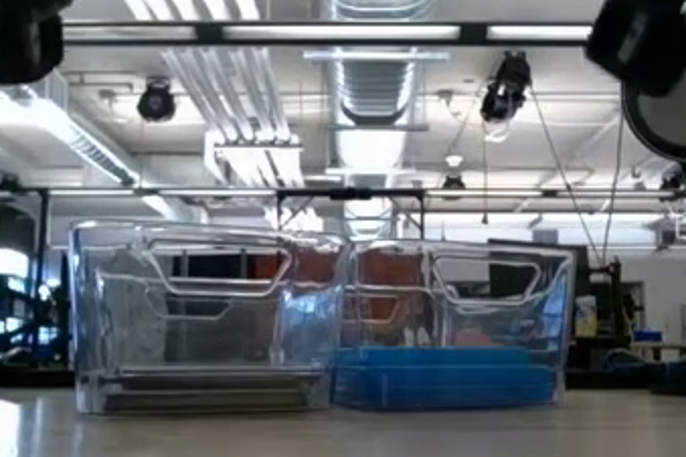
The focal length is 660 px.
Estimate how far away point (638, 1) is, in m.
0.325
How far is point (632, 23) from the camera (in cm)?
36.2
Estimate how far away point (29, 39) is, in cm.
41.5
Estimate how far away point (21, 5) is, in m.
0.386
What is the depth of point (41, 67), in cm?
42.7
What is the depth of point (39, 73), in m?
0.426
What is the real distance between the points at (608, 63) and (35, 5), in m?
0.323
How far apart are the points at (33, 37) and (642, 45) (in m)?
0.364
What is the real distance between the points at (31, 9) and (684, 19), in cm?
35.2
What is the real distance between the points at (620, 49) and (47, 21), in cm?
36.0
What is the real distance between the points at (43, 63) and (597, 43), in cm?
34.4
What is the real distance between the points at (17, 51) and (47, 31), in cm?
5.6
